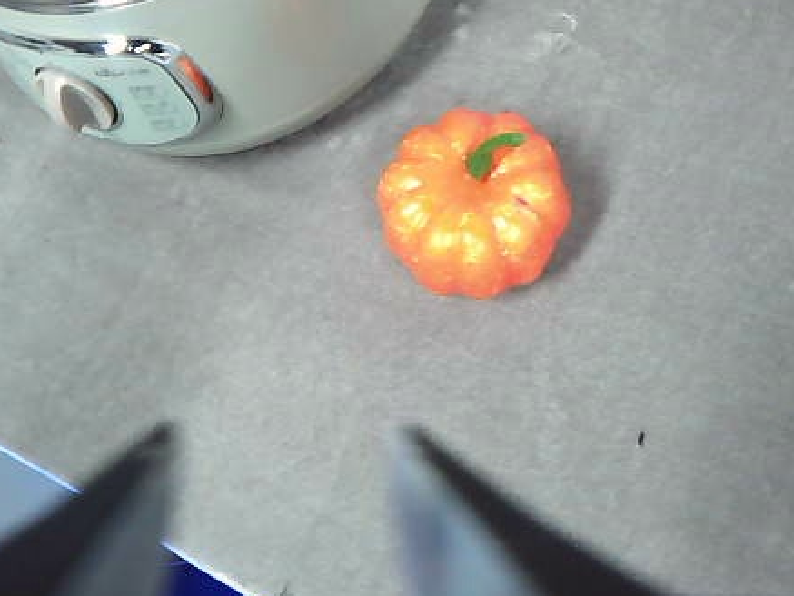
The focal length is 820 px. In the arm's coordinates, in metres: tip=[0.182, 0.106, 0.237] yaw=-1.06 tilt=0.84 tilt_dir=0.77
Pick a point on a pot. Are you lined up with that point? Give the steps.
Pot: at (186, 2)
Where the gripper would land if lowered straight down: (435, 578)
Offset right in the picture ≈ -0.069 m
Offset up in the picture ≈ 0.202 m
Picture right, in the arm's axes = (cos(yaw), sin(yaw)) = (cos(-1.06), sin(-1.06)) = (0.489, -0.872)
Picture up, in the arm's axes = (-sin(yaw), cos(yaw)) = (0.872, 0.489)
Move = offset right × picture right + offset up × picture up = -0.069 × (0.489, -0.872) + 0.202 × (0.872, 0.489) = (0.142, 0.159) m
Target = tip + move = (0.182, 0.106) + (0.142, 0.159) = (0.324, 0.265) m
Distance to move = √(0.142² + 0.159²) = 0.213 m
Lined up (within 0.02 m)? 0.213 ≥ 0.02, so no
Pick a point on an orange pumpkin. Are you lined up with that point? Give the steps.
Orange pumpkin: at (473, 193)
Where the gripper would land if lowered straight down: (435, 578)
Offset right in the picture ≈ 0.032 m
Offset up in the picture ≈ 0.145 m
Picture right, in the arm's axes = (cos(yaw), sin(yaw)) = (cos(-1.06), sin(-1.06)) = (0.489, -0.872)
Picture up, in the arm's axes = (-sin(yaw), cos(yaw)) = (0.872, 0.489)
Move = offset right × picture right + offset up × picture up = 0.032 × (0.489, -0.872) + 0.145 × (0.872, 0.489) = (0.142, 0.043) m
Target = tip + move = (0.182, 0.106) + (0.142, 0.043) = (0.324, 0.149) m
Distance to move = √(0.142² + 0.043²) = 0.148 m
Lined up (within 0.02 m)? 0.148 ≥ 0.02, so no
